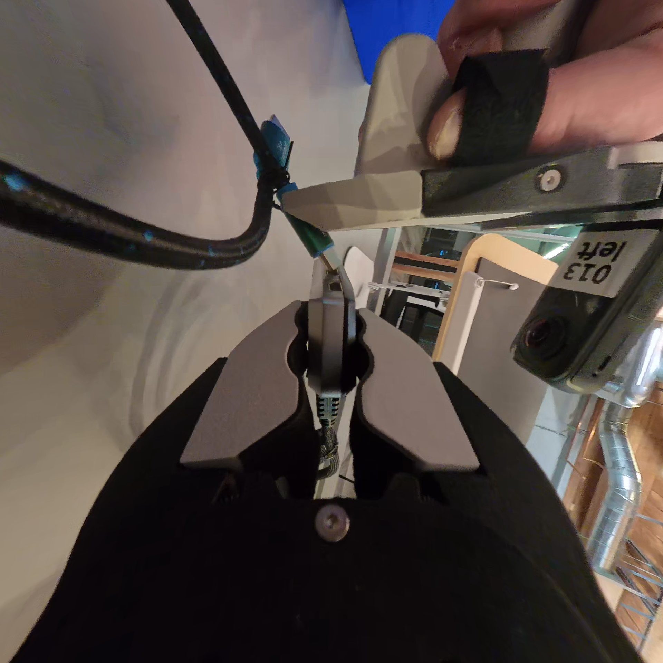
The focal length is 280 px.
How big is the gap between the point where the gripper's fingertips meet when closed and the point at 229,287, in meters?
0.095

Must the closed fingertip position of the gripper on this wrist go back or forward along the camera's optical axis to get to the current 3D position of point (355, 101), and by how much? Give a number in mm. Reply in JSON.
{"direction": "forward", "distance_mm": 162}

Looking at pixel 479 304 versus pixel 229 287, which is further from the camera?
pixel 479 304

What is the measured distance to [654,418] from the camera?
3.114 metres

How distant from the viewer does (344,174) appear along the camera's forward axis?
1.065 ft

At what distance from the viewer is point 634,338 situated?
0.405 feet

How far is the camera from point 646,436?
3.129 meters

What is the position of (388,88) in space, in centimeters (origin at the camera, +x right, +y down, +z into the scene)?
(1.9, -8.3, 9.4)

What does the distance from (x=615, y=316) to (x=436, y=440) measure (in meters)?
0.118

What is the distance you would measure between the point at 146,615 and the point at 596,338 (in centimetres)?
17.4

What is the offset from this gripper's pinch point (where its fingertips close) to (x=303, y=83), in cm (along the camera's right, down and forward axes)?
(-2.2, -18.4, 7.5)

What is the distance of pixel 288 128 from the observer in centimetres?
21.5

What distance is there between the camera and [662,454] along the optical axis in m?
3.060

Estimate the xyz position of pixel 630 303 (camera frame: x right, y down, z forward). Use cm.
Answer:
(12.9, -1.2, 12.0)

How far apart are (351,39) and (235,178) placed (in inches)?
8.53

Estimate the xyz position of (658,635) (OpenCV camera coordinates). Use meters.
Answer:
(2.641, 2.454, 2.248)

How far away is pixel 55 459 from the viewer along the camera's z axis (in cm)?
12.6

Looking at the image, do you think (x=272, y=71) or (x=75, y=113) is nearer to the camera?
(x=75, y=113)

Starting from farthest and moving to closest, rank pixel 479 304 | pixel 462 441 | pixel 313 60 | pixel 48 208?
pixel 479 304
pixel 313 60
pixel 462 441
pixel 48 208

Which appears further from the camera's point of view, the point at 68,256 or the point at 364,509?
the point at 68,256

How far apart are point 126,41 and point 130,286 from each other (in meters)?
0.099

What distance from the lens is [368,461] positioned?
2.89 inches

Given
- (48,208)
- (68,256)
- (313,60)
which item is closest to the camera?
(48,208)

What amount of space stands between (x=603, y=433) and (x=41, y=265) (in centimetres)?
422.1

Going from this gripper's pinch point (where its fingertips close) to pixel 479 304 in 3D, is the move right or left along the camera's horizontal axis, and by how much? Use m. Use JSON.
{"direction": "right", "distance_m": 0.206}

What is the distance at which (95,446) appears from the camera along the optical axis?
141 mm

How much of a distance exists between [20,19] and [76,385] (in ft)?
0.425
